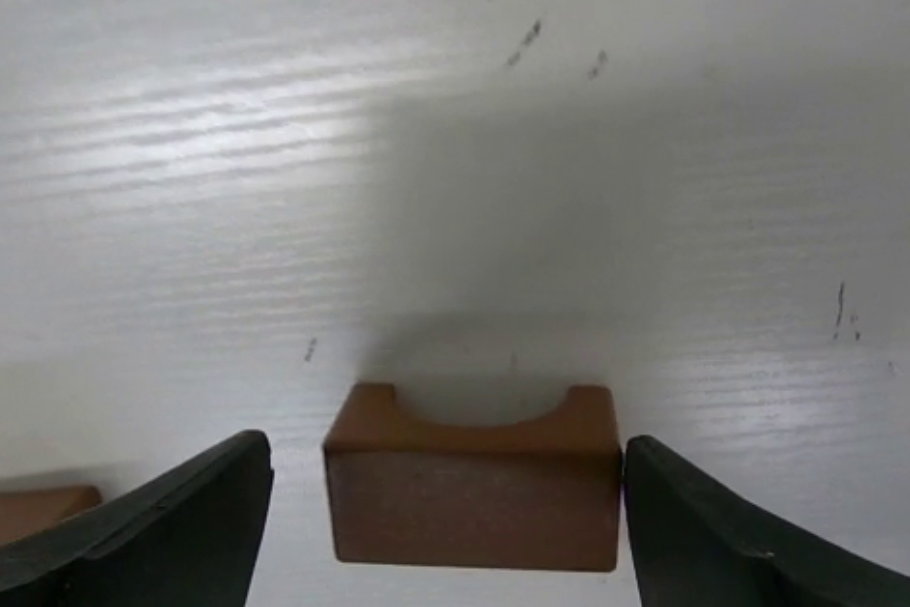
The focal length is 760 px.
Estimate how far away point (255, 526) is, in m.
0.143
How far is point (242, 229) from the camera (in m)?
0.164
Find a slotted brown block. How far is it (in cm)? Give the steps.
Position in the image: (424, 493)
Endpoints: (327, 474), (618, 479)
Size in the image = √((618 - 327)² + (479 - 474)²) = 291 px
Real size ≈ 5.7 cm
Depth = focal length × real size / size in the image = 760 × 5.7 / 291 = 14.9 cm
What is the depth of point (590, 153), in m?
0.151
